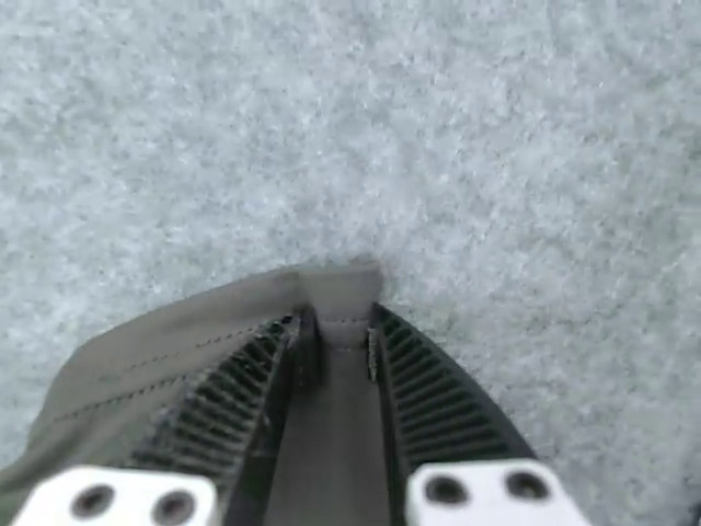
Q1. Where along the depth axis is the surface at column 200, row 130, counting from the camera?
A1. Approximately 11.6 cm.

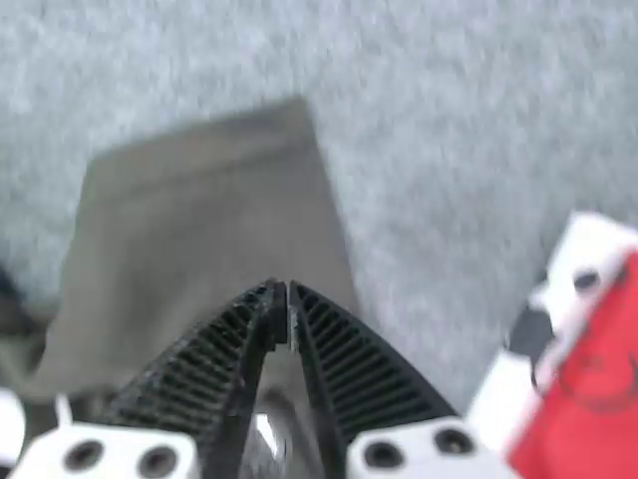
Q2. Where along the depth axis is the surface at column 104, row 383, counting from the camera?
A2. Approximately 18.1 cm.

